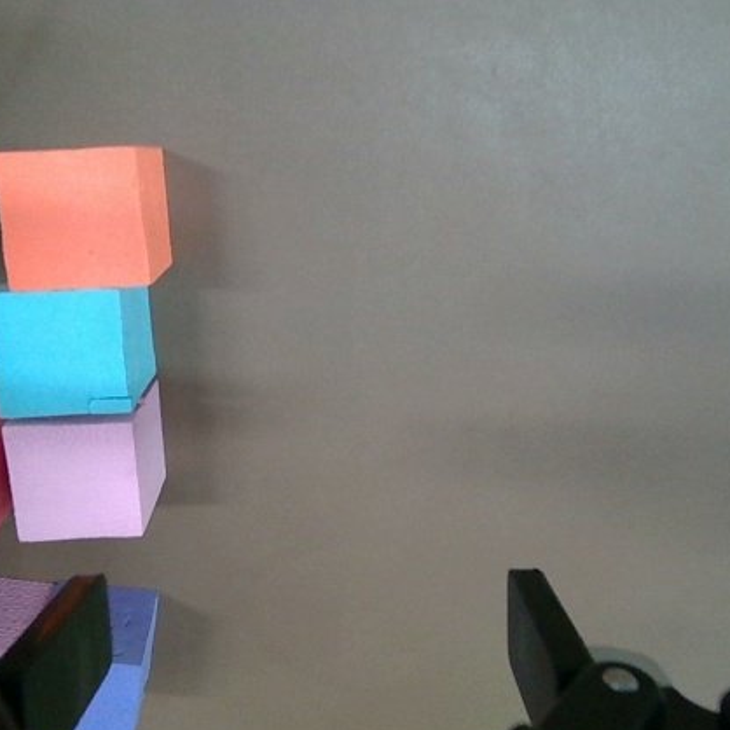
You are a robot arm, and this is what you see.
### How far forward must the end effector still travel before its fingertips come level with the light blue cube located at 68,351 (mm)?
~145 millimetres

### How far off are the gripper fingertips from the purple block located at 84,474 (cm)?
~18.9 centimetres

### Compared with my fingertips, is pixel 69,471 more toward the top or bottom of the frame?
Top

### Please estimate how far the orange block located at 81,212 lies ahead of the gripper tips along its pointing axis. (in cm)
~13.7 centimetres

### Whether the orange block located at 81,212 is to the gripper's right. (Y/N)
N

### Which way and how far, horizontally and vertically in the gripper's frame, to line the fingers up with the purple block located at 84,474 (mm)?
Left: 114 millimetres / down: 22 millimetres

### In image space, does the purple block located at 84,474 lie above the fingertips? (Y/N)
Y

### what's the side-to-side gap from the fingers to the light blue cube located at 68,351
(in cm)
Left: 11.6 centimetres

